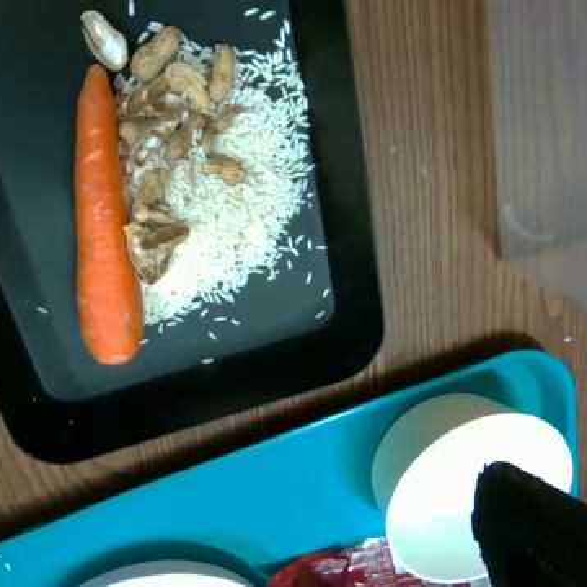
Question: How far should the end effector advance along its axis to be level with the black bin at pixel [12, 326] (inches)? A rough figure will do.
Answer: about 6 in

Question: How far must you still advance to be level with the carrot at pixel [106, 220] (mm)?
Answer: about 156 mm

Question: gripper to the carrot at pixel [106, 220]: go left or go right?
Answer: left

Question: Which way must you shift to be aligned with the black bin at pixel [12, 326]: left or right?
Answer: left

